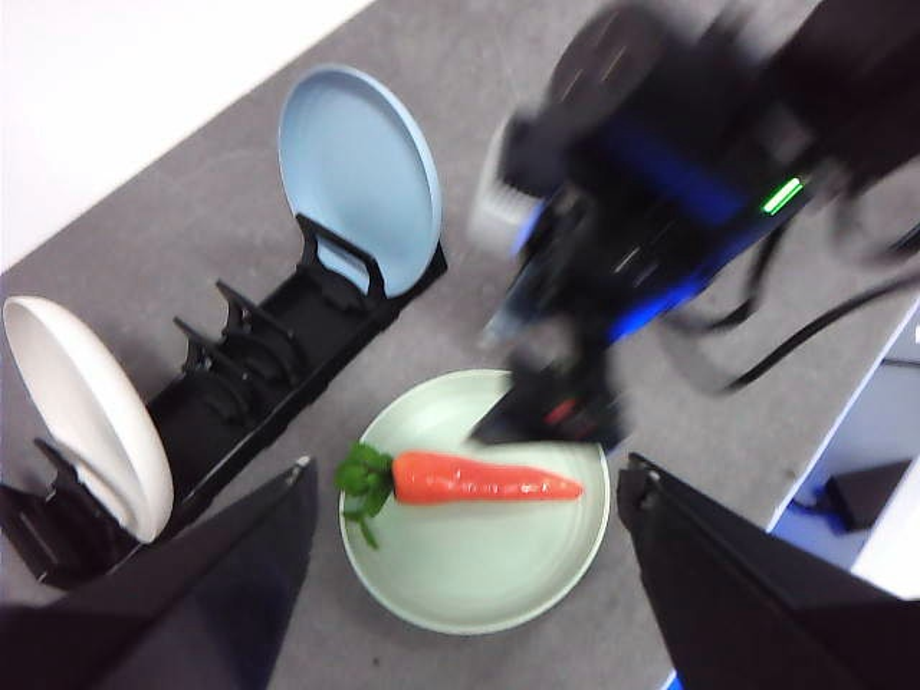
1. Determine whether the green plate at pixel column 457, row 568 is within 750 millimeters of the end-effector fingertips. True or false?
True.
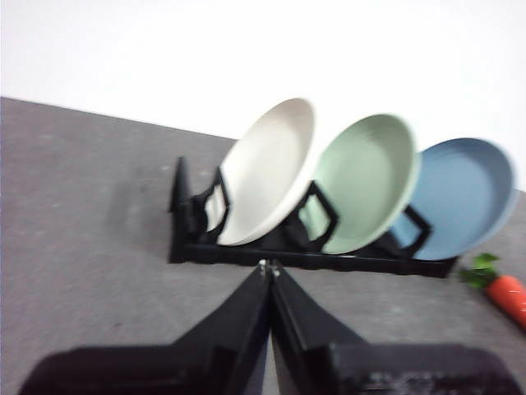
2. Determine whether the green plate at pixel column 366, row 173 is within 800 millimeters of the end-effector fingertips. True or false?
True.
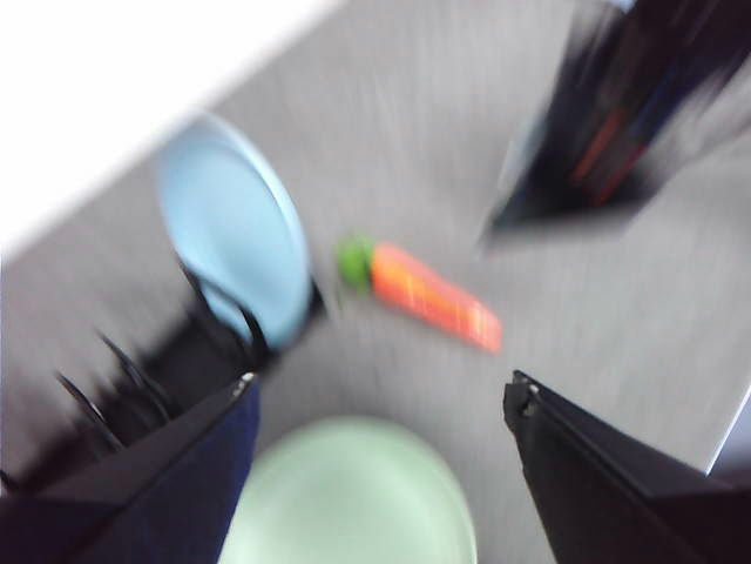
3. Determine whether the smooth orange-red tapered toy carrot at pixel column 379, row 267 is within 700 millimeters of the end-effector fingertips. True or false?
True.
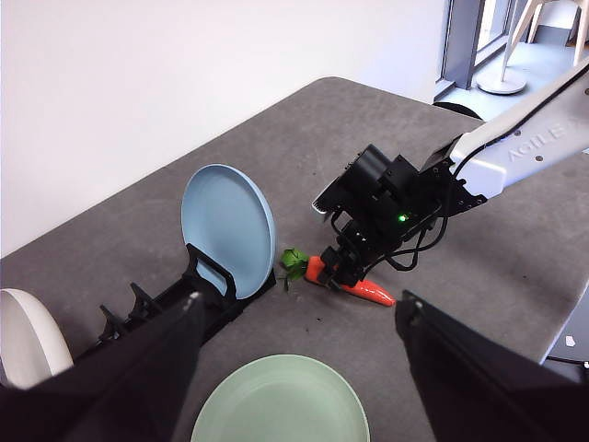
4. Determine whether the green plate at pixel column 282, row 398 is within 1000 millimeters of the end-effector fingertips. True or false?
True.
